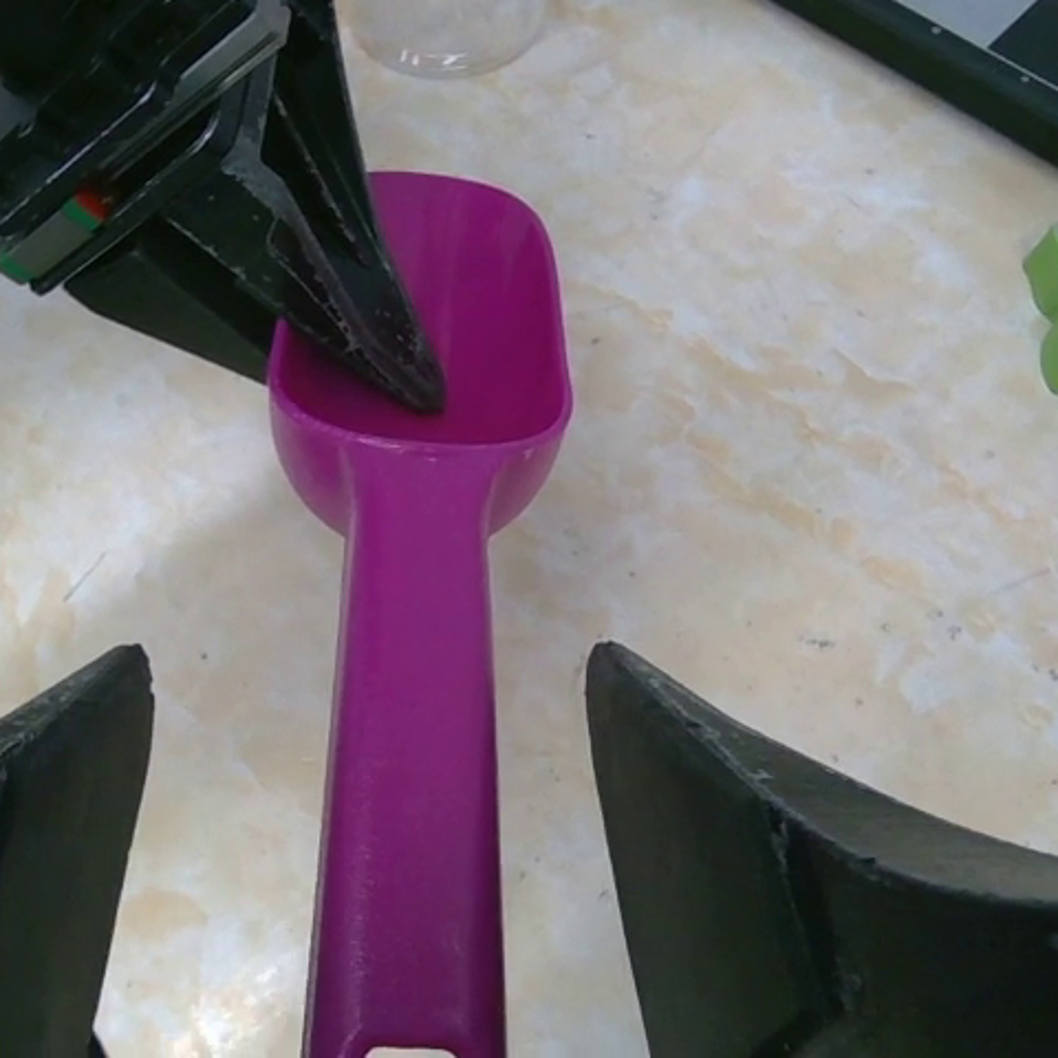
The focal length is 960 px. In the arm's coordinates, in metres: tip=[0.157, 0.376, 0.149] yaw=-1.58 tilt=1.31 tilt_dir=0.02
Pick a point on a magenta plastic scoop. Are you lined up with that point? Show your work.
Magenta plastic scoop: at (417, 483)
Spot straight below the gripper: (369, 667)
Offset right in the image ~ 0.009 m
Offset up in the image ~ 0.028 m
Image right, in the arm's axes = (cos(yaw), sin(yaw)) = (cos(-1.58), sin(-1.58)) = (-0.009, -1.000)
Image up, in the arm's axes = (-sin(yaw), cos(yaw)) = (1.000, -0.009)
Move = offset right * image right + offset up * image up = 0.009 * (-0.009, -1.000) + 0.028 * (1.000, -0.009) = (0.028, -0.009) m
Target = tip + move = (0.157, 0.376) + (0.028, -0.009) = (0.185, 0.367) m
Length of the move = sqrt(0.028**2 + (-0.009)**2) = 0.029 m
Lined up (within 0.02 m)? 0.029 >= 0.02, so no
